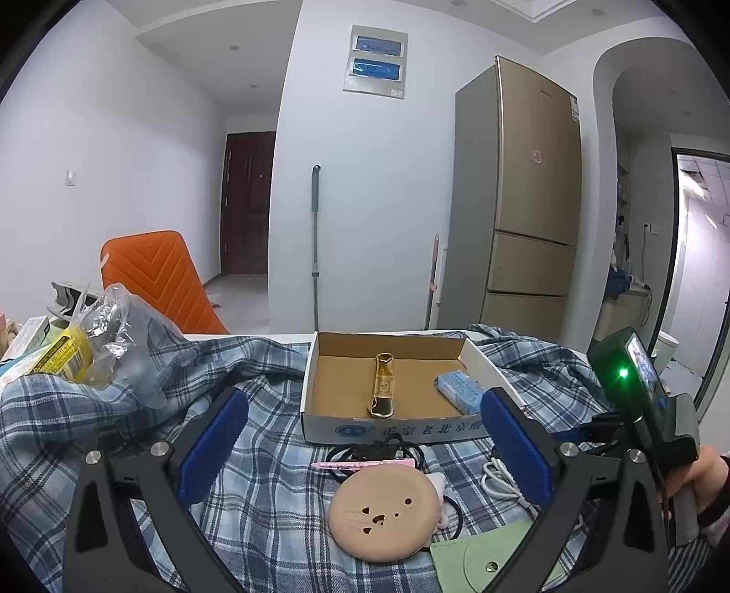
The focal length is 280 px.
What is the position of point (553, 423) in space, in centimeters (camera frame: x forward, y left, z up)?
(28.2, -24.5, -15.0)

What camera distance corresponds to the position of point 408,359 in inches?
16.90

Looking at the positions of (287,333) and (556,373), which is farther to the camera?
(287,333)

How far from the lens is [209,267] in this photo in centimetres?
337.6

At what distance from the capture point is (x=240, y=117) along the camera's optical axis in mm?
3143

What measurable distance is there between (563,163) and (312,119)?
4.060 ft

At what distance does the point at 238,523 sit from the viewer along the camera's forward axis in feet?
0.470

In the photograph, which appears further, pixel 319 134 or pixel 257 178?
pixel 257 178

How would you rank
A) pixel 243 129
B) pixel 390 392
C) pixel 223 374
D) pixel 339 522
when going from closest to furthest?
1. pixel 339 522
2. pixel 390 392
3. pixel 223 374
4. pixel 243 129

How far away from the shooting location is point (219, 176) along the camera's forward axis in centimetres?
333.9

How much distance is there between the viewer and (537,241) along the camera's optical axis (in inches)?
40.12

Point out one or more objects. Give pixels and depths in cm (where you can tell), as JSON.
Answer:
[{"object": "blue tissue pack", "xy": [458, 386], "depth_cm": 32.8}, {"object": "gold tissue pack", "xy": [383, 386], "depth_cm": 24.1}, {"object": "round tan pouch", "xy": [385, 513], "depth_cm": 15.6}, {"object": "shallow cardboard box", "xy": [314, 365]}]

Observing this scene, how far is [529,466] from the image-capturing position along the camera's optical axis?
64 mm

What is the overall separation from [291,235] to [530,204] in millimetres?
1130

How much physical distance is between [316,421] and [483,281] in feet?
3.428

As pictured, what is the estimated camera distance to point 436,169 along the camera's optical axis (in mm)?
1348

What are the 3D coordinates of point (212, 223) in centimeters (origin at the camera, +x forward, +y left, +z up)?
(336.5, 211.5, 117.5)

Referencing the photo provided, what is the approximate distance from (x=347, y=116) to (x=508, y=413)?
1.518 metres
